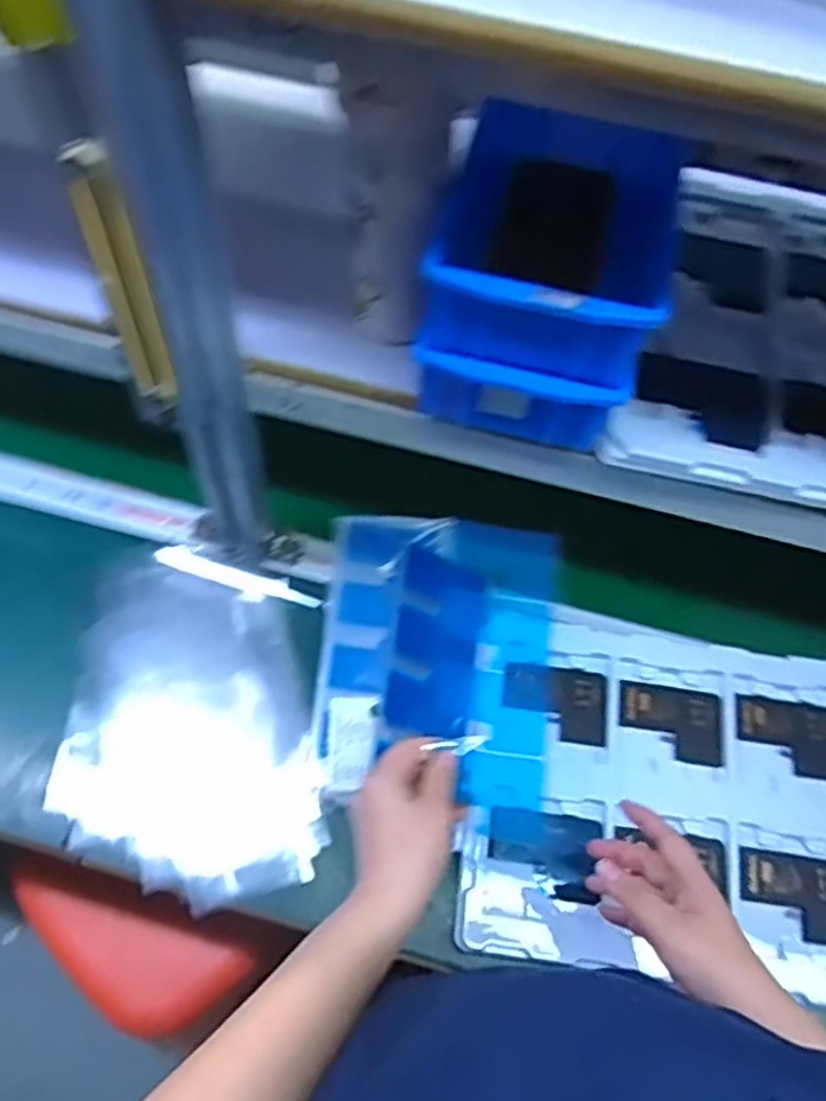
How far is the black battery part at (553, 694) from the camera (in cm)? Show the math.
Edges: (506, 699), (607, 699)
Real span ≈ 8.7 cm
Span in pixels = 607 − 506 = 101 px
Focal length ≈ 780 px
Depth = focal length × real span ÷ span in pixels = 780 × 8.7 ÷ 101 = 67.2 cm
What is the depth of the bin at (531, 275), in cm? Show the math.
Edges: (581, 116), (516, 438)
Real span ≈ 21.3 cm
Span in pixels = √((581 − 516)² + (438 − 116)²) = 328 px
Depth = focal length × real span ÷ span in pixels = 780 × 21.3 ÷ 328 = 50.7 cm
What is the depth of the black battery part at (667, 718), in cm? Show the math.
Edges: (618, 716), (722, 731)
Real span ≈ 9.0 cm
Span in pixels = √((722 − 618)² + (731 − 716)²) = 105 px
Depth = focal length × real span ÷ span in pixels = 780 × 9.0 ÷ 105 = 66.9 cm
